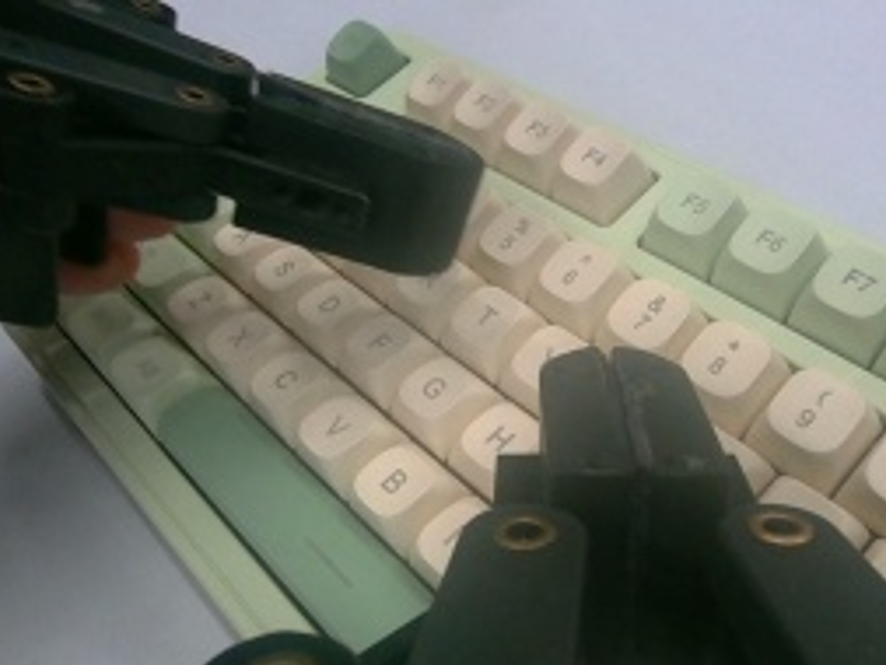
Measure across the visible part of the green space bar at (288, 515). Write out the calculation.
Actual size ≈ 1.7 cm
Opposite edges: (253, 551), (320, 484)
Apparent size = sqrt((320 - 253)^2 + (551 - 484)^2) = 95 px
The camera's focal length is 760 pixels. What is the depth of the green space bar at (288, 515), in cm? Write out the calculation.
Distance from the camera = focal length * actual size / apparent size = 760 * 1.7 / 95 = 13.6 cm
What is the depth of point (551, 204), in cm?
18.1
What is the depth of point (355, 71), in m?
0.217
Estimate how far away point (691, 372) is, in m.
0.141
